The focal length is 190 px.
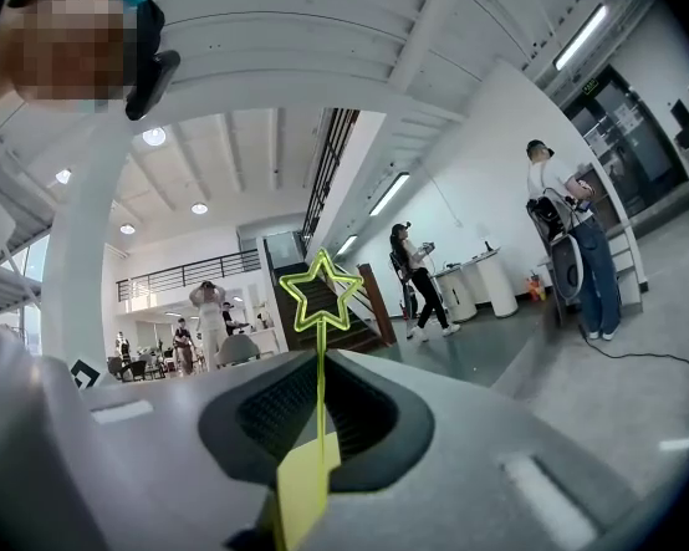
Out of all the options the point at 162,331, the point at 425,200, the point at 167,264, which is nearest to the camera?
the point at 425,200

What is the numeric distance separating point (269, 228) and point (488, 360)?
7948 millimetres

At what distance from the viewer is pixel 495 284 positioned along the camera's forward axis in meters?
1.822

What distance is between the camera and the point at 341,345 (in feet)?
9.079

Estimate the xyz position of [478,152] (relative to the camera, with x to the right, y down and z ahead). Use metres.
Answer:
(1.736, -1.499, 1.828)

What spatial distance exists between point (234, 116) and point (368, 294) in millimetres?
5729

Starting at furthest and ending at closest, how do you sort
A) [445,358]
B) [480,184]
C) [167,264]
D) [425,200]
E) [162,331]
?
[162,331]
[167,264]
[425,200]
[480,184]
[445,358]

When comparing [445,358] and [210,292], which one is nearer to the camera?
[445,358]

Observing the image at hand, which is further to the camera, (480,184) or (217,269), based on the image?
(217,269)

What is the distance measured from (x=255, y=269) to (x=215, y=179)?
3.710 m

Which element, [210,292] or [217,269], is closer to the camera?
[210,292]

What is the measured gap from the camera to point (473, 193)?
2122 millimetres

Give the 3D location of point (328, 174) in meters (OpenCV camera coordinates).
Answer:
(-0.288, -2.027, 3.431)

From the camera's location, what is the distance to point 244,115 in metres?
3.629

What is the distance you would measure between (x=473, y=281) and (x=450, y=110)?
89.49 inches

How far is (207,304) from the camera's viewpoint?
226.2 centimetres

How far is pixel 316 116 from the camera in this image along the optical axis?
4.387 metres

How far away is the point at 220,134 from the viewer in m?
3.845

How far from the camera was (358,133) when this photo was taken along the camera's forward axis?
1.913 metres

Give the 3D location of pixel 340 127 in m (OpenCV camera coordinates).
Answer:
(-0.024, -2.365, 2.475)

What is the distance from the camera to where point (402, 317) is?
4.300 metres

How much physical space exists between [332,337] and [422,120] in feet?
10.957

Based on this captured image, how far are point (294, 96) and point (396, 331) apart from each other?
358.7 cm
